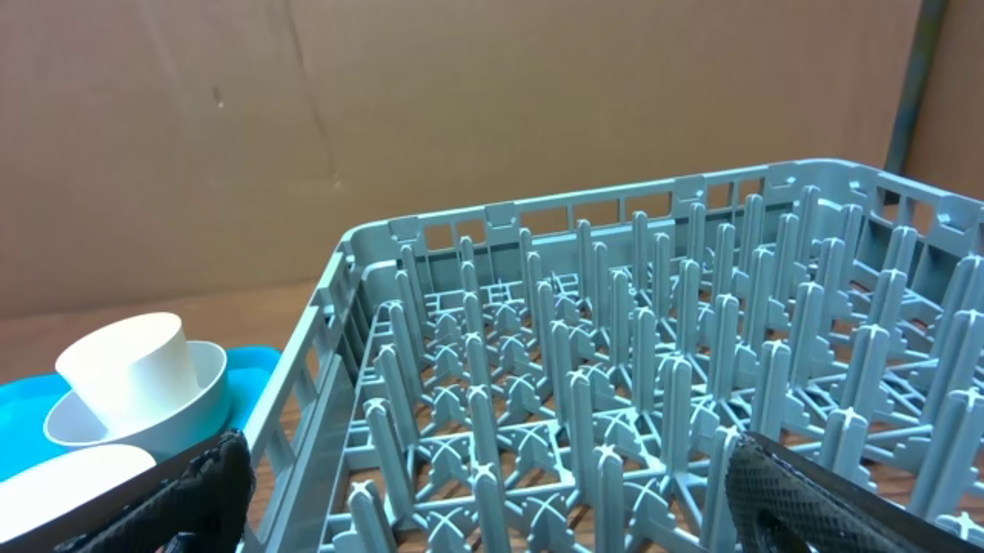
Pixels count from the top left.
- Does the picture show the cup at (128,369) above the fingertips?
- Yes
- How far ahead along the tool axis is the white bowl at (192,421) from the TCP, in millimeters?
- 215 millimeters
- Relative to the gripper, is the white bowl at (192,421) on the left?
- Yes
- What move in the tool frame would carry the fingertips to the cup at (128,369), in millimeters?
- 244 millimeters to the left / 126 millimeters down / 204 millimeters forward
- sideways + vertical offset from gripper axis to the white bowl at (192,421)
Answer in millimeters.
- 220 millimeters to the left / 181 millimeters down
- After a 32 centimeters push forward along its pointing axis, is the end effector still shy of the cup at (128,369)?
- No
